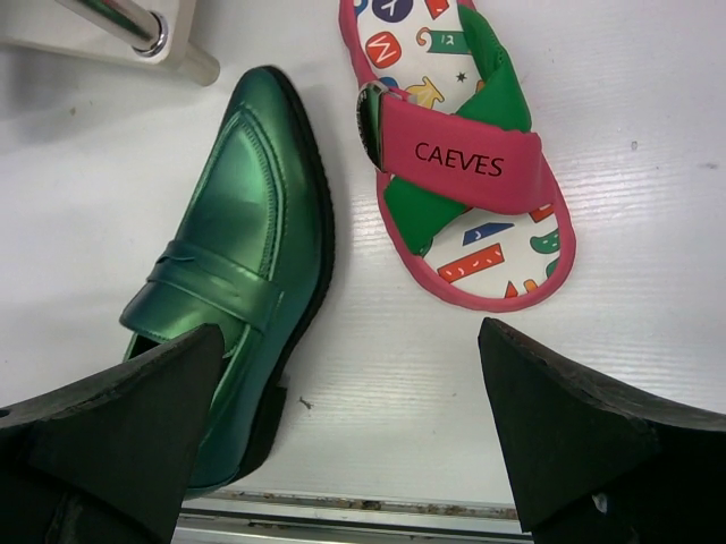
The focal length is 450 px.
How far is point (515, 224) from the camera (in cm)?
27.1
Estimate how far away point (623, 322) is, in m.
0.286
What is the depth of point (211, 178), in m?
0.298
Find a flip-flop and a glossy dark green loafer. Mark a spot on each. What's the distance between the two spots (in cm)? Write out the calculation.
Flip-flop: pixel (478, 229), depth: about 27.8 cm
Glossy dark green loafer: pixel (245, 266), depth: about 27.4 cm
Gap in the image plane: about 14.5 cm
Depth gap = 27.8 - 27.4 = 0.4 cm
Distance = sqrt(gap in the image plane^2 + depth gap^2) = sqrt(14.5^2 + 0.4^2) = 14.5 cm
